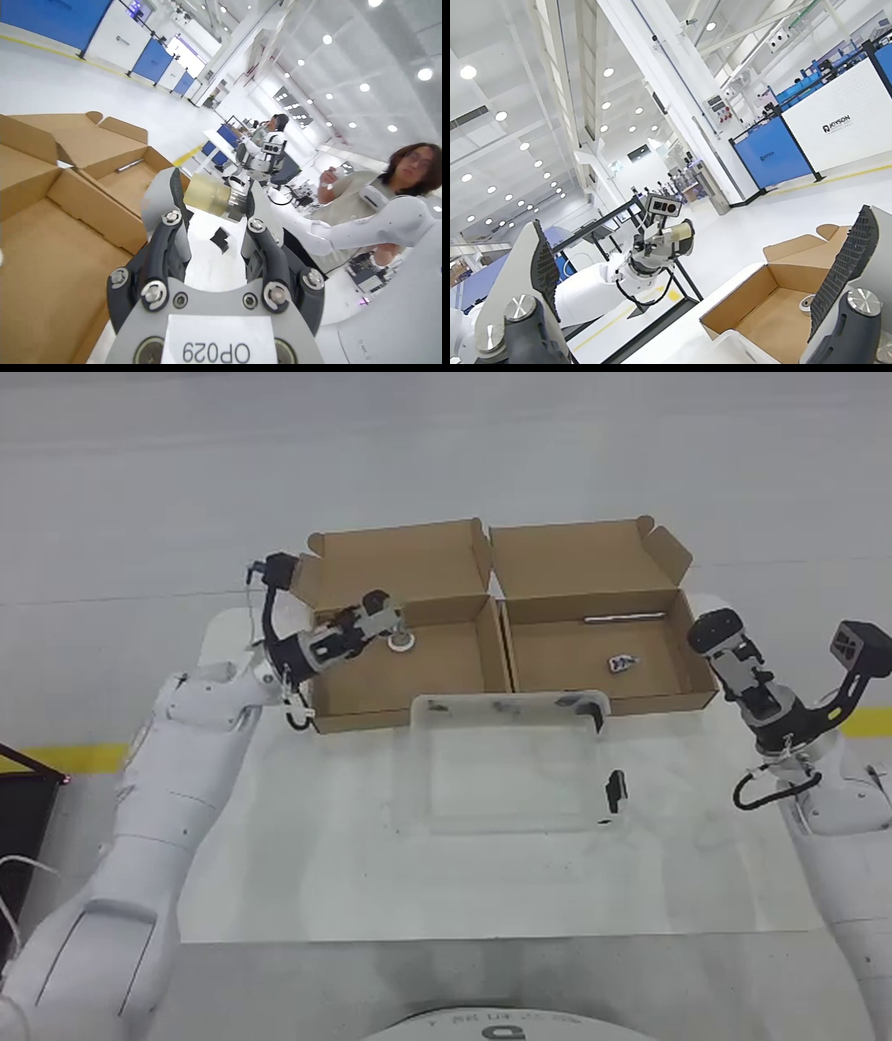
What's the depth of the spot at (838, 217) in this frame? Use meters. -> About 2.41 metres
What's the depth of the spot at (512, 123) in this frame? Use meters. -> About 5.67 metres
What's the depth of the spot at (535, 203) in this frame? Use meters. -> About 6.66 metres
What's the depth of the spot at (833, 172) in this frame? Use meters. -> About 3.55 metres
What's the depth of the spot at (765, 5) in this frame? Use meters. -> About 5.82 metres
What's the depth of the spot at (850, 185) in this frame? Use meters. -> About 2.82 metres
Has the spot at (466, 61) got more than 9 metres of space between it and the camera? Answer yes or no. -> No
Please determine how far apart the spot at (535, 203) and the spot at (833, 172) are. Use meters. -> About 5.80 metres
